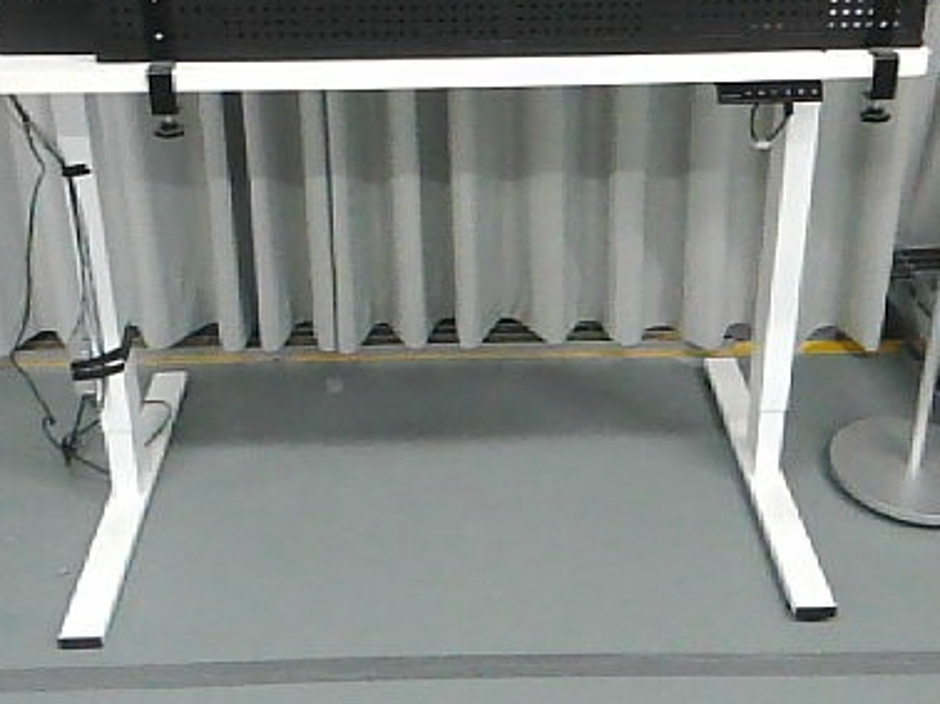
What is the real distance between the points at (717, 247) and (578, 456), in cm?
48.6
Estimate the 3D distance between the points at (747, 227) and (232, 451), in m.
1.053
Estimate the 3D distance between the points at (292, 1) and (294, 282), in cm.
103.5
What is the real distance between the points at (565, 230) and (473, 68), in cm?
87.2
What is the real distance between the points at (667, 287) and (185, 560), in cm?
105.1
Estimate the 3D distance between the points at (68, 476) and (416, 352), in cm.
69.5
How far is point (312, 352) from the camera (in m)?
2.390
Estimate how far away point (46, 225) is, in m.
2.335
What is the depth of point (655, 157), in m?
2.278
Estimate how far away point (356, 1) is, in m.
1.427
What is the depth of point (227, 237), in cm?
231.6
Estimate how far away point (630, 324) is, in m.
2.366
